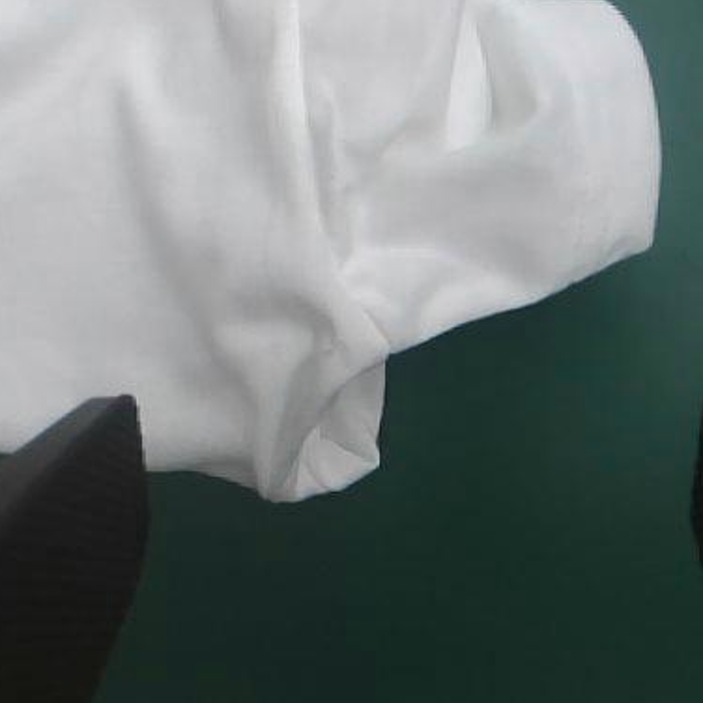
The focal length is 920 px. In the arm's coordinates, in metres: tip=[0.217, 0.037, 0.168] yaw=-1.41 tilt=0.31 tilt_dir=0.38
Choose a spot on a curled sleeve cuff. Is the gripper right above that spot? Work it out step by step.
Curled sleeve cuff: pixel (565, 129)
Going straight down, the gripper lands at: (435, 332)
Offset right in the image ≈ 0.025 m
Offset up in the image ≈ 0.046 m
Image right, in the arm's axes = (cos(yaw), sin(yaw)) = (cos(-1.41), sin(-1.41)) = (0.160, -0.987)
Image up, in the arm's axes = (-sin(yaw), cos(yaw)) = (0.987, 0.160)
Move = offset right * image right + offset up * image up = 0.025 * (0.160, -0.987) + 0.046 * (0.987, 0.160) = (0.049, -0.017) m
Goal = tip + move = (0.217, 0.037) + (0.049, -0.017) = (0.266, 0.020) m
Distance to move = sqrt(0.049^2 + (-0.017)^2) = 0.052 m
Lined up (within 0.02 m)? 0.052 >= 0.02, so no
